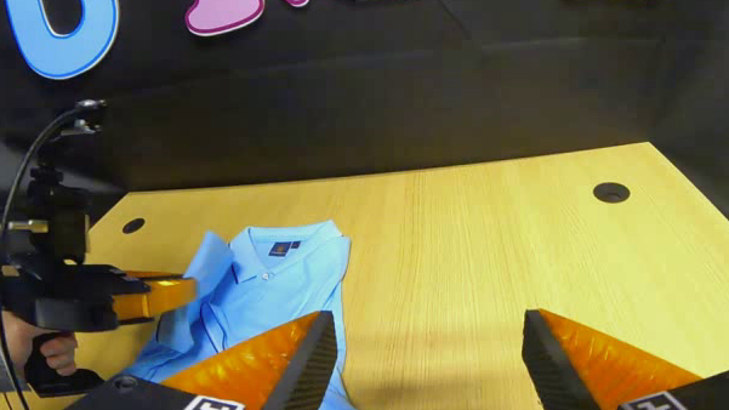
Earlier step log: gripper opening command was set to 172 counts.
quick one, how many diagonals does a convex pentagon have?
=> A convex pentagon has five diagonals.
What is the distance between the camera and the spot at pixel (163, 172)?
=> 70.4 cm
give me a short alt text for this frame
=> A gripper camera view of a blue collared shirt being handled on a wooden tabletop.
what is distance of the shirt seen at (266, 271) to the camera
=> 50.4 cm
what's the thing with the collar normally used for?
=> Wearing on the upper body
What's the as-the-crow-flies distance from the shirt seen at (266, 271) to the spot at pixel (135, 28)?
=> 44.5 cm
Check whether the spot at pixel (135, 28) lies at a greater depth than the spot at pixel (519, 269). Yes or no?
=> yes
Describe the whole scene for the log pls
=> A light blue collared shirt lies on a light wood-grain table, with a hand-held gripper with orange fingers at the left holding part of it. Another pair of orange gripper fingers shows at the bottom of the view. Behind the table is a dark backdrop with parts of colorful shapes at the top.
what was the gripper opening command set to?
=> 172 counts
